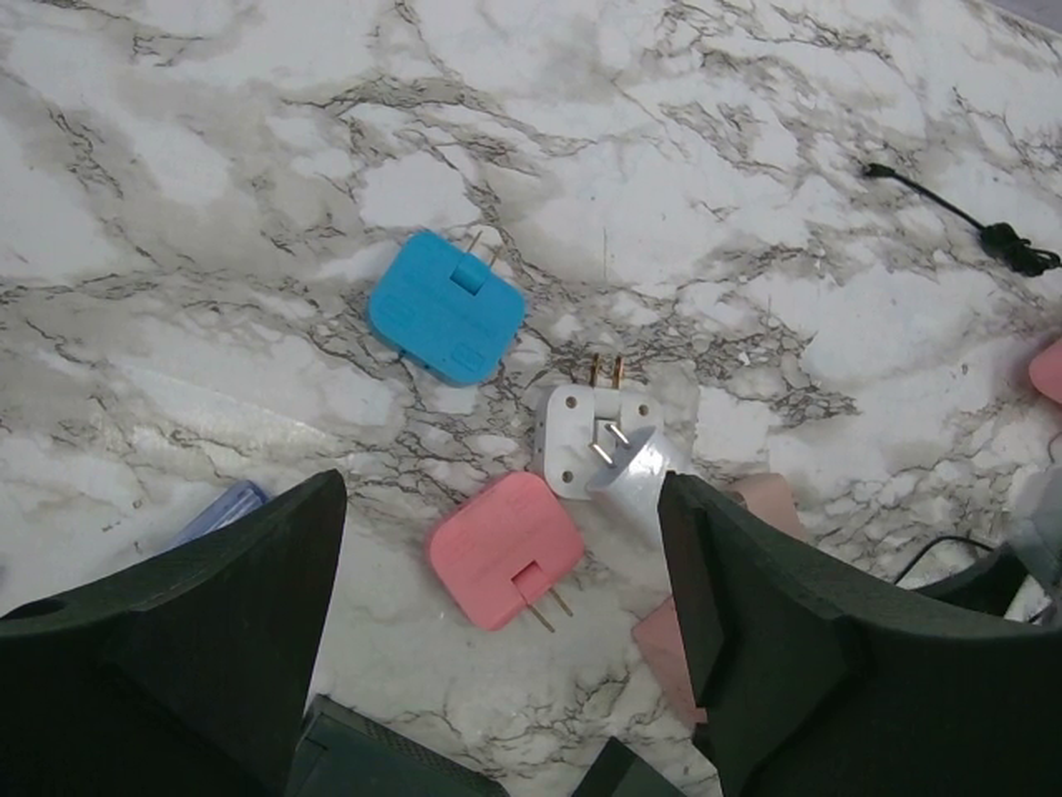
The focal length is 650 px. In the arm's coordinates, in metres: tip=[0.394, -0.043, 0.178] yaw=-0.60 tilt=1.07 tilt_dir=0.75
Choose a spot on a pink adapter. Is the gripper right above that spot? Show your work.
Pink adapter: pixel (510, 540)
Going straight down, the gripper lands at: (394, 498)
Gap right in the picture: about 0.051 m
Gap up in the picture: about -0.020 m
Picture right, in the arm's axes = (cos(yaw), sin(yaw)) = (cos(-0.60), sin(-0.60)) = (0.825, -0.565)
Picture up, in the arm's axes = (-sin(yaw), cos(yaw)) = (0.565, 0.825)
Move = gap right * picture right + gap up * picture up = 0.051 * (0.825, -0.565) + (-0.020) * (0.565, 0.825) = (0.031, -0.045) m
New position = tip + move = (0.394, -0.043) + (0.031, -0.045) = (0.425, -0.088) m
Length of the move = sqrt(0.031^2 + (-0.045)^2) = 0.055 m
Lined up (within 0.02 m)? 0.055 >= 0.02, so no
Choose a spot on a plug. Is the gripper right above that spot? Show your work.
Plug: pixel (628, 482)
Going straight down, the gripper lands at: (394, 498)
Gap right in the picture: about 0.096 m
Gap up in the picture: about 0.006 m
Picture right, in the arm's axes = (cos(yaw), sin(yaw)) = (cos(-0.60), sin(-0.60)) = (0.825, -0.565)
Picture up, in the arm's axes = (-sin(yaw), cos(yaw)) = (0.565, 0.825)
Move = gap right * picture right + gap up * picture up = 0.096 * (0.825, -0.565) + 0.006 * (0.565, 0.825) = (0.083, -0.049) m
New position = tip + move = (0.394, -0.043) + (0.083, -0.049) = (0.477, -0.092) m
Length of the move = sqrt(0.083^2 + (-0.049)^2) = 0.096 m
Lined up (within 0.02 m)? 0.096 >= 0.02, so no
